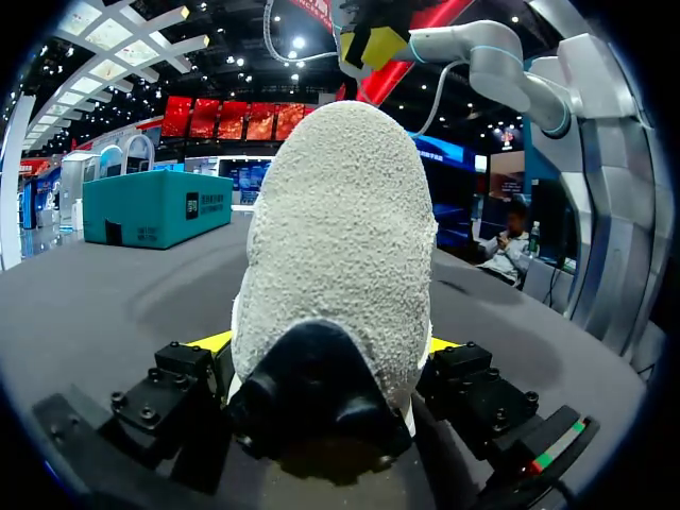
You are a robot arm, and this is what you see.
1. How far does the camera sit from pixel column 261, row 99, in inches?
Its depth is about 174.5 inches.
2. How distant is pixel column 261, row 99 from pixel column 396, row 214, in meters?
6.096 meters
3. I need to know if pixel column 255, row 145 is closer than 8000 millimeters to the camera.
yes
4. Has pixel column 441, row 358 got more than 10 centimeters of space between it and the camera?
no
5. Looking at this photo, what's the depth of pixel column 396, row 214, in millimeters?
Approximately 62 millimeters.
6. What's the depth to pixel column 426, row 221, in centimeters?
Somewhere near 6.5 centimeters.
